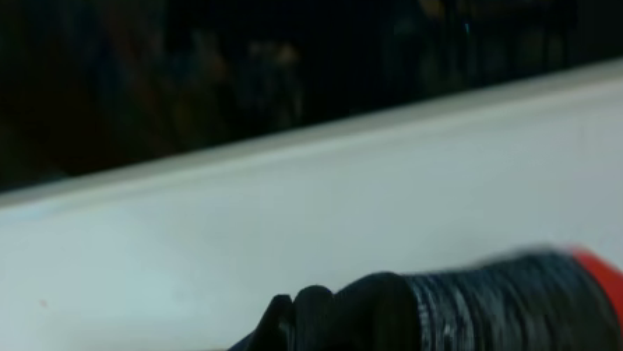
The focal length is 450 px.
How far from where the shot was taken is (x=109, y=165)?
0.70 meters

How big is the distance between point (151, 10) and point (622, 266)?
2.417ft

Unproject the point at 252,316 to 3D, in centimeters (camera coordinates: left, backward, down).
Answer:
(10.3, -78.7, 24.3)

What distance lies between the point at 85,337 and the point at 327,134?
646mm

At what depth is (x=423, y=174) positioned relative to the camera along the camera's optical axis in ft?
1.99

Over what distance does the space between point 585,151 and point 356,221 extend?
0.31 meters

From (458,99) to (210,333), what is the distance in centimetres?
58.6

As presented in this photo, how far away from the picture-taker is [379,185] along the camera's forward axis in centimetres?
62.2

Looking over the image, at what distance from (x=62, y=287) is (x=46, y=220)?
153 mm

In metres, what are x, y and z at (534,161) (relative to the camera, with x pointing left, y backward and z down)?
(-0.284, -0.582, -0.018)

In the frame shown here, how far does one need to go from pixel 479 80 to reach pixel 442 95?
4.9 cm

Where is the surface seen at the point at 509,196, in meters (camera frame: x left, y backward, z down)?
(-0.264, -0.611, 0.028)

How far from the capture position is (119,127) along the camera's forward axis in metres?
0.67

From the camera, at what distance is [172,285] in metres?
0.77

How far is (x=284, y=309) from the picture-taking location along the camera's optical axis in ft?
0.27

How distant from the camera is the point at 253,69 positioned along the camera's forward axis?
23.60 inches

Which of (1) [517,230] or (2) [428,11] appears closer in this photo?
(2) [428,11]

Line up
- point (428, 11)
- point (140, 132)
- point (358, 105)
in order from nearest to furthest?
1. point (428, 11)
2. point (358, 105)
3. point (140, 132)

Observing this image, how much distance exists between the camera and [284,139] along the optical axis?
2.044 ft

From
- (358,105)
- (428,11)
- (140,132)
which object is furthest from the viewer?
(140,132)

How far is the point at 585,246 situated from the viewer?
2.104 feet

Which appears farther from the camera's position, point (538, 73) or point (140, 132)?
point (140, 132)

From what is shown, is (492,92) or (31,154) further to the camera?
(31,154)
